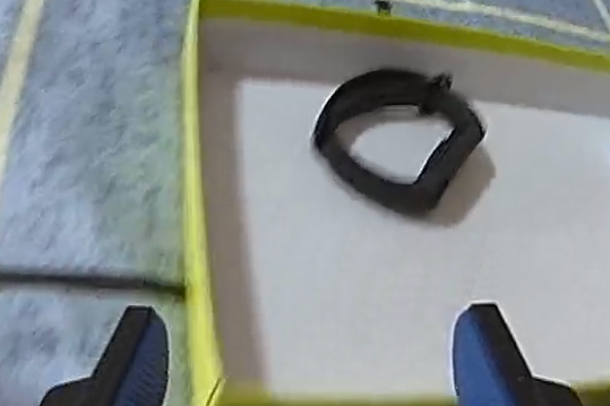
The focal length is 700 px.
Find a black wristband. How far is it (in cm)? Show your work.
Position in the image: (376, 92)
Opposite edges: (337, 90), (457, 172)
Size in the image = √((457 − 337)² + (172 − 90)²) = 145 px
Actual size ≈ 5.3 cm
Distance = focal length × actual size / size in the image = 700 × 5.3 / 145 = 25.6 cm
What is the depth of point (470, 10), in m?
0.35
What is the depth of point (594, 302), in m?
0.23
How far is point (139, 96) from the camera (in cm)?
24.4
